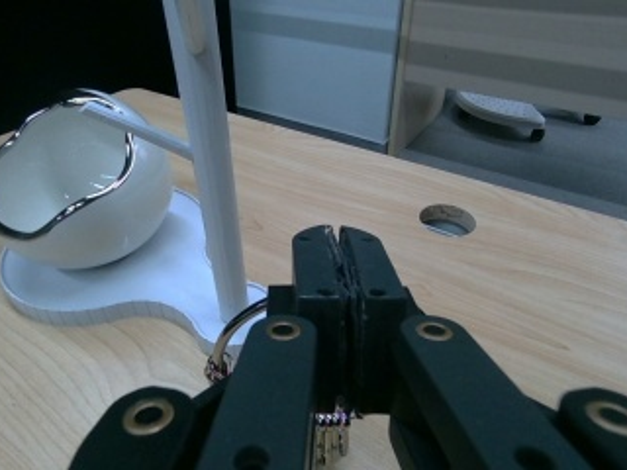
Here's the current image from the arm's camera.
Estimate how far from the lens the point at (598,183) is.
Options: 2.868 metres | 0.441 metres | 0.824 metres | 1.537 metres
1.537 metres

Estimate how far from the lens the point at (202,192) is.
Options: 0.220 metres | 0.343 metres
0.220 metres

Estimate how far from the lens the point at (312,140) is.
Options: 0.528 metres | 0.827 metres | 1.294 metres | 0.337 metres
0.528 metres

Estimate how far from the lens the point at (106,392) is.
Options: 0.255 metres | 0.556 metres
0.255 metres

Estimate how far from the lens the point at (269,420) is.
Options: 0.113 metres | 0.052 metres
0.052 metres

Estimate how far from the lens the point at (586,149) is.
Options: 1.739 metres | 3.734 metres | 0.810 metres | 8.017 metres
1.739 metres

